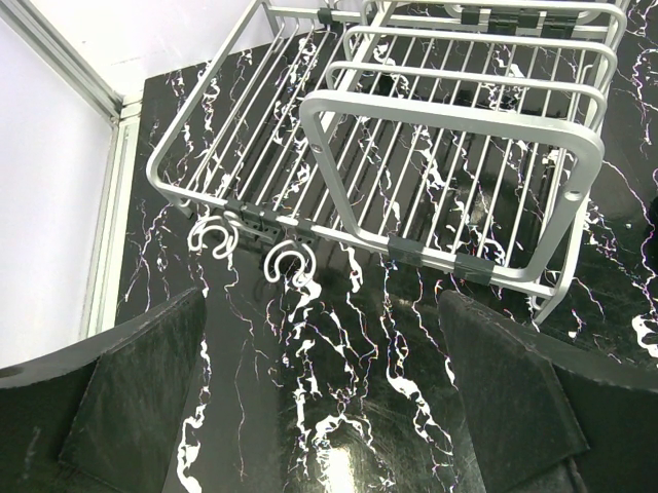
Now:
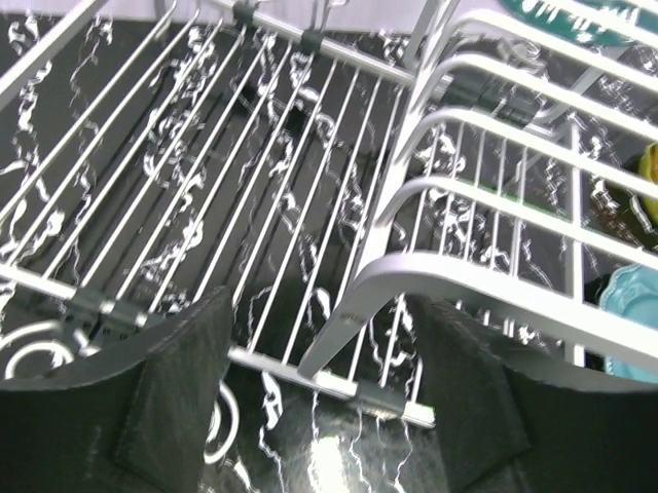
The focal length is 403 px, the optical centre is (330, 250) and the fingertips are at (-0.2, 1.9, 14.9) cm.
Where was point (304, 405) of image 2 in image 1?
[379, 278]
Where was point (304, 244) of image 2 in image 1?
[385, 178]
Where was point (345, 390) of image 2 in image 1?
[380, 242]
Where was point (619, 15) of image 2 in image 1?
out of view
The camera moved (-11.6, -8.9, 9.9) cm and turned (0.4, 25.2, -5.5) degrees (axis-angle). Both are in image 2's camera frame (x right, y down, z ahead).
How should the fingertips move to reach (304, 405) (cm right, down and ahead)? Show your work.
In image 1: (379, 278)
Lens distortion: small
With the camera's turn undone = (379, 278) rotated by (-0.4, -25.2, 5.5) degrees = (194, 278)
Shift in y = 278 − 405 = -127 px
Pixels from centre = 278 − 250 = 28 px
Depth = (focal length × move down − pixels from centre × move ahead) ÷ shift = (403 × (-8.9) − 28 × 9.9) ÷ (-127) = (-3586.7 − 277.2) ÷ (-127) = -3863.9 ÷ (-127) = 30.4 cm
Right of the camera = (x − centre x) × depth ÷ focal length = (304 − 330) × 30.4 ÷ 403 = -2.0 cm
Down from the camera = (y − centre y) × depth ÷ focal length = (405 − 250) × 30.4 ÷ 403 = 11.7 cm
From the fingertips = (right, down, depth) − fingertips = (-2.0, 11.7, 30.4) − (-0.2, 1.9, 14.9) = (-1.8, 9.8, 15.5) cm
Would the fingertips close on that exact spot? no
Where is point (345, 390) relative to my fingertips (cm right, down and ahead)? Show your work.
In image 1: (380, 242)
Lens distortion: small
With the camera's turn undone = (380, 242) rotated by (-0.4, -25.2, 5.5) degrees = (199, 241)
Shift in y = 241 − 390 = -149 px
Pixels from centre = 241 − 250 = -9 px
Depth = (focal length × move down − pixels from centre × move ahead) ÷ shift = (403 × (-8.9) − (-9) × 9.9) ÷ (-149) = (-3586.7 − (-89.1)) ÷ (-149) = -3497.6 ÷ (-149) = 23.5 cm
Right of the camera = (x − centre x) × depth ÷ focal length = (345 − 330) × 23.5 ÷ 403 = 0.9 cm
Down from the camera = (y − centre y) × depth ÷ focal length = (390 − 250) × 23.5 ÷ 403 = 8.2 cm
From the fingertips = (right, down, depth) − fingertips = (0.9, 8.2, 23.5) − (-0.2, 1.9, 14.9) = (1.1, 6.3, 8.6) cm
Would the fingertips close on that exact spot? no
